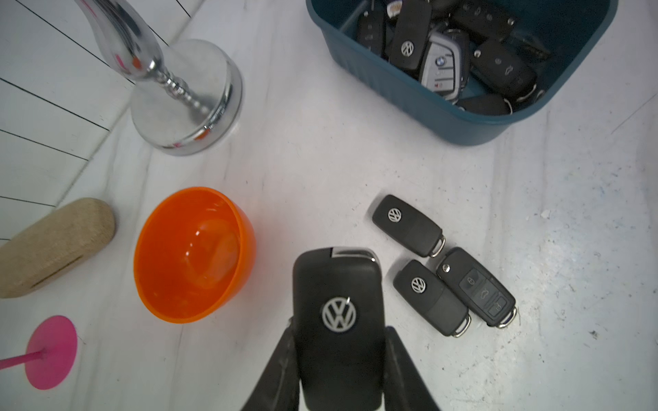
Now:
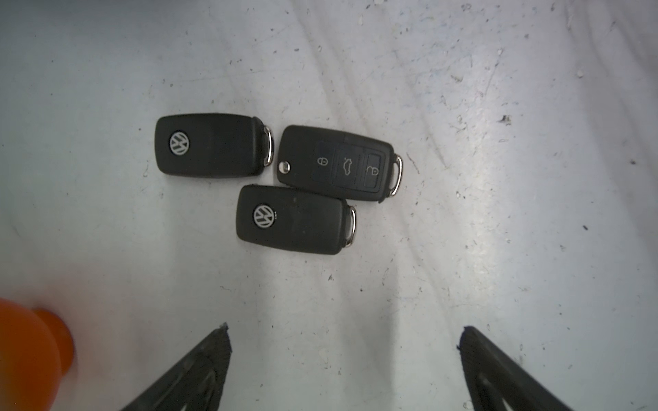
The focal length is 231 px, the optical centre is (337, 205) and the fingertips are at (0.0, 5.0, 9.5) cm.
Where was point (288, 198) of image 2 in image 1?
[438, 286]
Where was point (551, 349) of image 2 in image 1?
out of view
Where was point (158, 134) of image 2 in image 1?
[385, 201]
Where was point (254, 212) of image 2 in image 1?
[414, 278]
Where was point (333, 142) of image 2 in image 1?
[483, 275]
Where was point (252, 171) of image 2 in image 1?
[422, 254]
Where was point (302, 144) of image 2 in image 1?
[464, 263]
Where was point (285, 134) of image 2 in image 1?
[456, 250]
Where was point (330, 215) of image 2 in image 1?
[456, 312]
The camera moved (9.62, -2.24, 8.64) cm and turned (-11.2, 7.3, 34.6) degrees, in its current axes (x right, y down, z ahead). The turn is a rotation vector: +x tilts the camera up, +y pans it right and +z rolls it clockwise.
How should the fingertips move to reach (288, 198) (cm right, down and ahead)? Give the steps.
In image 1: (438, 286)
Lens distortion: small
With the camera's turn undone = (438, 286) rotated by (11.2, -7.3, -34.6) degrees = (417, 181)
Parallax in x = 417 − 288 = 129 px
Pixels from centre = 417 − 337 = 80 px
Depth = (focal length × move right − pixels from centre × move ahead) / parallax = (231 × 9.62 − 80 × 8.64) / 129 = (2222.22 − 691.2) / 129 = 1531.02 / 129 = 11.9 cm
Right of the camera = (x − centre x) × depth / focal length = (288 − 337) × 11.9 / 231 = -2.5 cm
Down from the camera = (y − centre y) × depth / focal length = (198 − 205) × 11.9 / 231 = -0.4 cm
From the fingertips = (right, down, depth) − fingertips = (-2.5, -0.4, 11.9) − (0.0, 5.0, 9.5) = (-2.5, -5.4, 2.4) cm
If I closed now, would that point be between the fingertips? no
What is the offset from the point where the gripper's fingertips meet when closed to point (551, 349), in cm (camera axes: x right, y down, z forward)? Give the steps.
In image 1: out of view, so can't triangulate
Depth ≈ 13.3 cm
Right of the camera ≈ 12.3 cm
Down from the camera ≈ 7.8 cm
From the fingertips = (right, down, depth) − fingertips = (12.3, 7.8, 13.3) − (0.0, 5.0, 9.5) = (12.3, 2.8, 3.8) cm
If I closed now, would that point be between the fingertips? no
